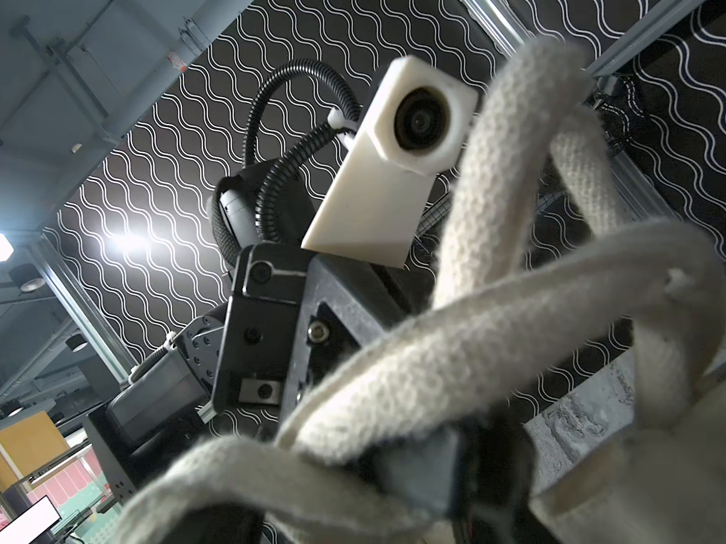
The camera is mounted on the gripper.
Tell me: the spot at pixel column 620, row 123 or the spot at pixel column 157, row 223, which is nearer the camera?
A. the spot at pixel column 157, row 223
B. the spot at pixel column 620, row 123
B. the spot at pixel column 620, row 123
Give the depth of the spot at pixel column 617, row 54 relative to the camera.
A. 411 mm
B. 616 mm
A. 411 mm
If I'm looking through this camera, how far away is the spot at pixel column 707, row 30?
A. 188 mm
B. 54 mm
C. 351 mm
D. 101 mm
C. 351 mm
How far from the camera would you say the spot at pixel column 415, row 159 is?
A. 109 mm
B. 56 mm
A. 109 mm
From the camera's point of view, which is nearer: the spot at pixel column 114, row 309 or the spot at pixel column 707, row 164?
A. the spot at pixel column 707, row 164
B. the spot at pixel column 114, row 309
A. the spot at pixel column 707, row 164
